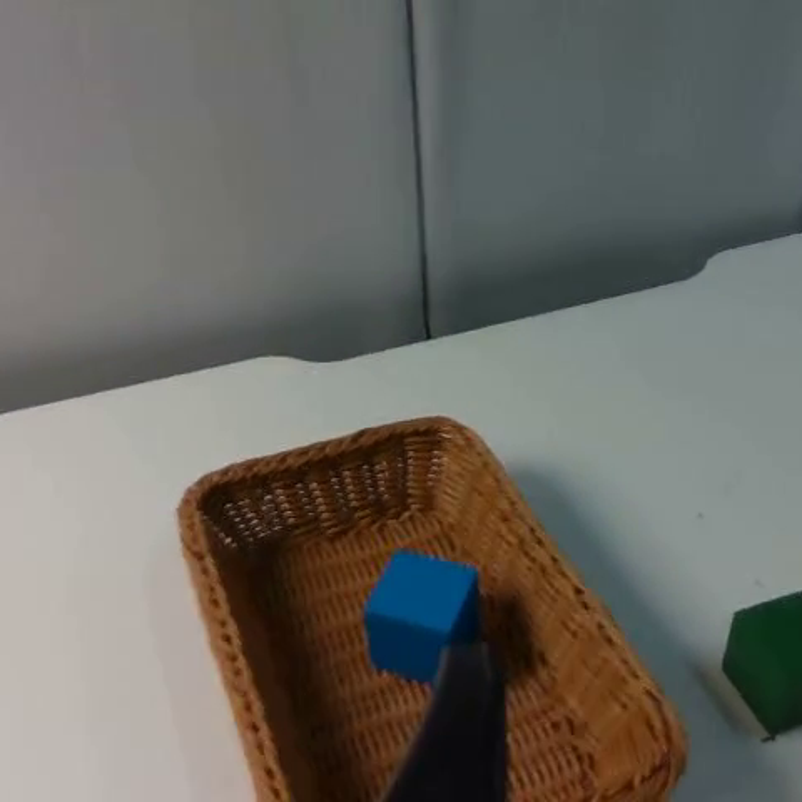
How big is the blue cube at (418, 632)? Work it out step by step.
Real size ≈ 6.8 cm
Edge pixels: (409, 676), (435, 559)
Size in the image = √((435 − 409)² + (676 − 559)²) = 120 px
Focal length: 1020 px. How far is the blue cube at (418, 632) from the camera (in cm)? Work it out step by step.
Distance = focal length × real size ÷ size in the image = 1020 × 6.8 ÷ 120 = 57.8 cm
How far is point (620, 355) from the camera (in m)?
0.851
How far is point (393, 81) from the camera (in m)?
0.792
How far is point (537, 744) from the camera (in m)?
0.552
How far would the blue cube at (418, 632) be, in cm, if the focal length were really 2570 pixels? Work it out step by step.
Distance = focal length × real size ÷ size in the image = 2570 × 6.8 ÷ 120 = 145.6 cm
